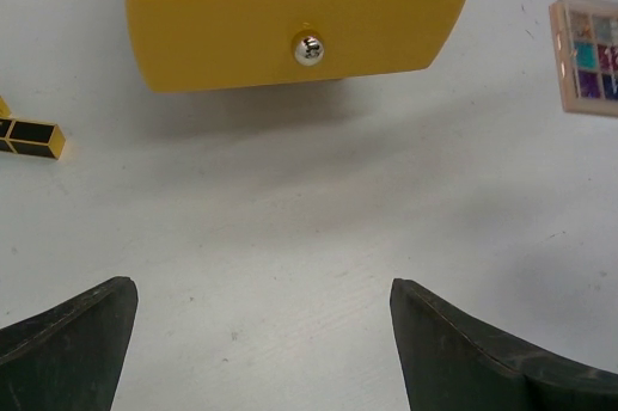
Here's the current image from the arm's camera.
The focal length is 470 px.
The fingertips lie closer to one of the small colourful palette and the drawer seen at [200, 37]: the drawer.
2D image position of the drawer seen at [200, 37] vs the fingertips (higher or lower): Higher.
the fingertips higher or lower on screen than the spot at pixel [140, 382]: Higher.
